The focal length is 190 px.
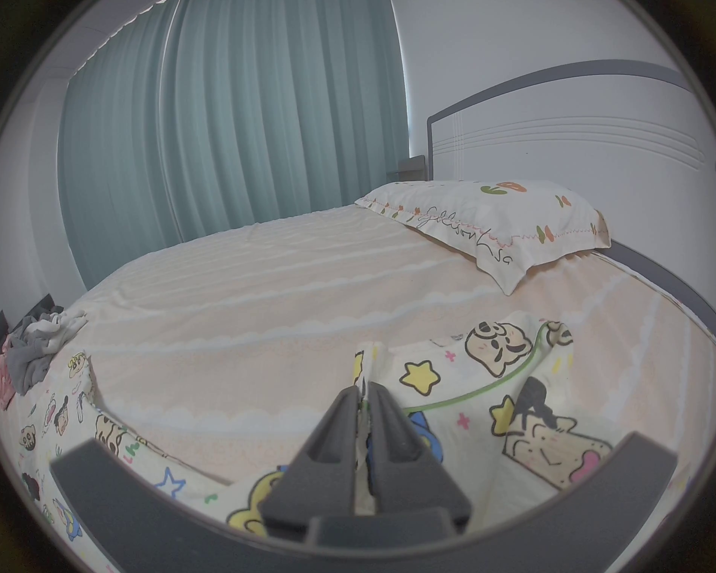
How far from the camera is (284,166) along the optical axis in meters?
1.031

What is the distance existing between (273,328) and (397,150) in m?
1.436

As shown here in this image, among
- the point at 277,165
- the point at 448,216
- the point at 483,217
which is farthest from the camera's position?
the point at 277,165

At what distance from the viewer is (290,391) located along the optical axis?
0.106m

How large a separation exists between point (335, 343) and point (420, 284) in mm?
111

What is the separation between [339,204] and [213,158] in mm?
879

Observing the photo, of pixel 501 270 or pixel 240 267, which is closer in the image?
pixel 501 270

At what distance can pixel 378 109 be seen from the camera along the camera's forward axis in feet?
3.265

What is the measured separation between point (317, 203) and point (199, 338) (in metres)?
1.190

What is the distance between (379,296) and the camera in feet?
0.621

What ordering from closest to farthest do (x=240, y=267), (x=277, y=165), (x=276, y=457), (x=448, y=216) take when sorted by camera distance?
1. (x=276, y=457)
2. (x=448, y=216)
3. (x=240, y=267)
4. (x=277, y=165)

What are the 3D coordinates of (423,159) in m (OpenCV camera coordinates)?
(0.369, -0.713, 0.948)

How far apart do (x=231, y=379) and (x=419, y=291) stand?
0.177 m

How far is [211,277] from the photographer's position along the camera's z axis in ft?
0.976

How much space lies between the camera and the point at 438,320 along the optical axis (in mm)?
146

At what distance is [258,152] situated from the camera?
3.130ft

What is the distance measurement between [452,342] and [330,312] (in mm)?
106

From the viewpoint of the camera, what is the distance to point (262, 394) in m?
0.104

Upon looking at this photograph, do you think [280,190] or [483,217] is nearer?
[483,217]

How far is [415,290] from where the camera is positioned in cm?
18.9

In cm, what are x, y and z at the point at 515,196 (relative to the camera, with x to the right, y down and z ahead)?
(21.5, -12.2, 20.6)

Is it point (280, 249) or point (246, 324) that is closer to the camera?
point (246, 324)

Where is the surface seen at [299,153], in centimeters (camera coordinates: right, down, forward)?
(-35.7, -80.8, 101.3)
